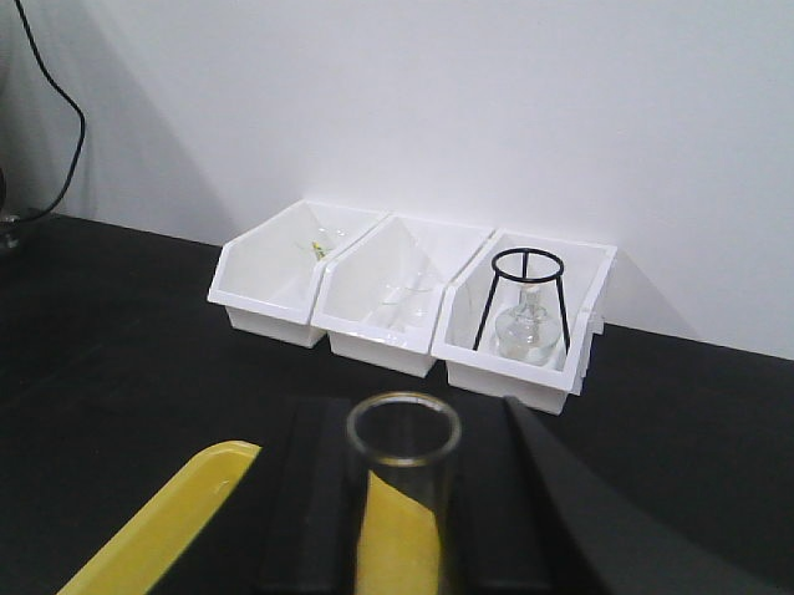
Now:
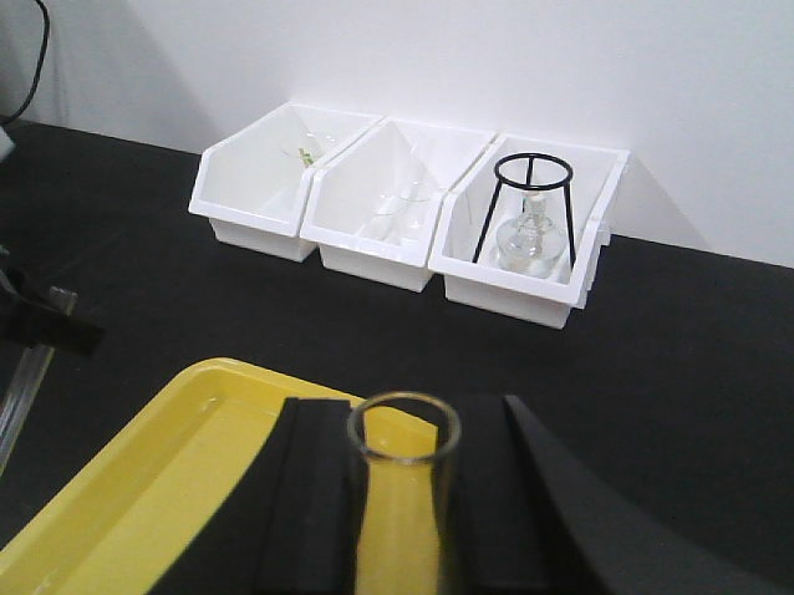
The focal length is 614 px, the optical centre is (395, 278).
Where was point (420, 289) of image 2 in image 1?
[423, 375]
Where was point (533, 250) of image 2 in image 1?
[530, 338]
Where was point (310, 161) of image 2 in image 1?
[322, 254]
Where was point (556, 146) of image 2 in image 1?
[549, 241]
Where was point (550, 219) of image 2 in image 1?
[545, 309]
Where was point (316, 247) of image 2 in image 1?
[326, 334]
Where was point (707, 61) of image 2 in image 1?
[683, 168]
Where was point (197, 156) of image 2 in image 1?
[218, 248]
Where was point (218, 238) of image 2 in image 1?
[233, 325]
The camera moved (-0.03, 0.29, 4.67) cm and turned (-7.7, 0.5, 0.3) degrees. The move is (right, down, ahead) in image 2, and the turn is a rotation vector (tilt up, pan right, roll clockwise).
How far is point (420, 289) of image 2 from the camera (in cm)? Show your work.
In image 1: (423, 375)
Lens distortion: small
With the camera's turn undone = (423, 375) rotated by (7.7, -0.5, -0.3) degrees = (418, 292)
Disparity in y = 292 - 289 = 3 px, too small to triangulate
Depth: about 69.2 cm
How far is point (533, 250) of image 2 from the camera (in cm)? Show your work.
In image 1: (530, 338)
Lens distortion: small
With the camera's turn undone = (530, 338) rotated by (7.7, -0.5, -0.3) degrees = (524, 255)
Disparity in x = 524 - 533 = -9 px, too small to triangulate
Depth: about 69.0 cm
